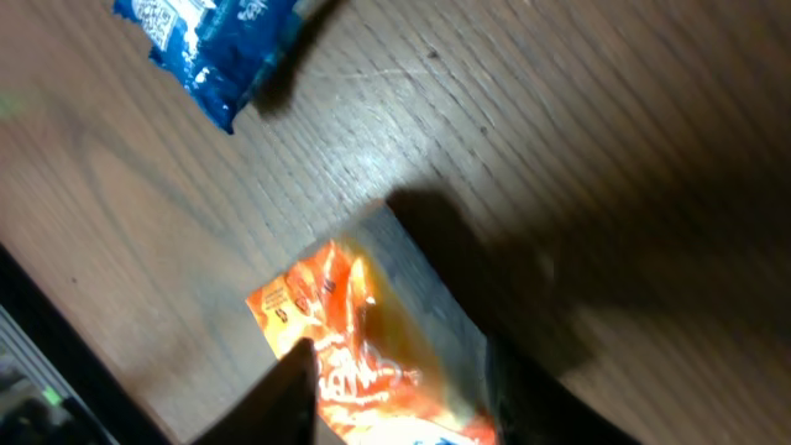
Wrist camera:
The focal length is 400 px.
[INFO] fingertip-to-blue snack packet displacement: left 3.9 cm / up 7.1 cm / forward 3.0 cm
